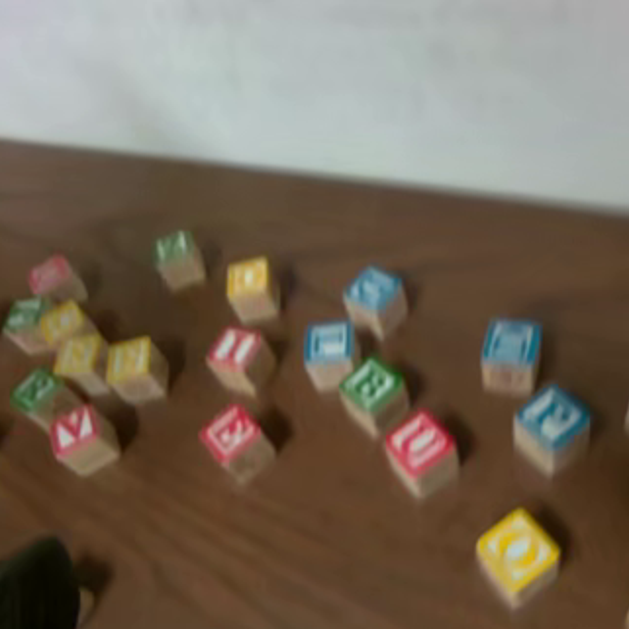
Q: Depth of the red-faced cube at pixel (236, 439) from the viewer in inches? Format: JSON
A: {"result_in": 14.7}
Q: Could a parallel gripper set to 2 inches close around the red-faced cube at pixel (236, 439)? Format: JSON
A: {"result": true}
